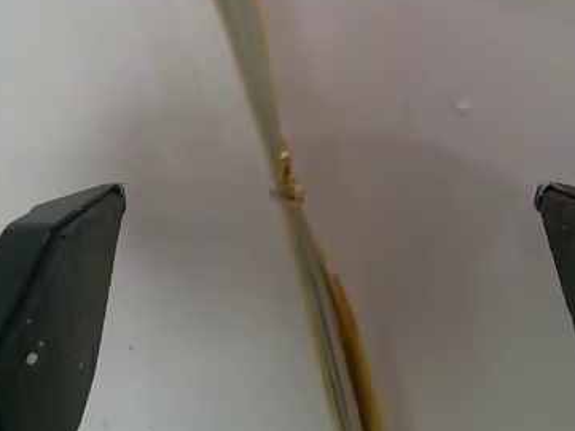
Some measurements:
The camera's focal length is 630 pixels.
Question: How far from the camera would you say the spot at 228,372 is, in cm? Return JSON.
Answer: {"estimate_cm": 11.3}

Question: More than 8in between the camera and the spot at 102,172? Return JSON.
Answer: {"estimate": false}

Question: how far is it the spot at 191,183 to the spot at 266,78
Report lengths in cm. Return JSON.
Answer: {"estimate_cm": 2.3}

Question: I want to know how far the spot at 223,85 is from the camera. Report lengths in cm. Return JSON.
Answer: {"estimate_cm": 11.2}

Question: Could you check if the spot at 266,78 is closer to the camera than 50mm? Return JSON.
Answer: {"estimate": false}

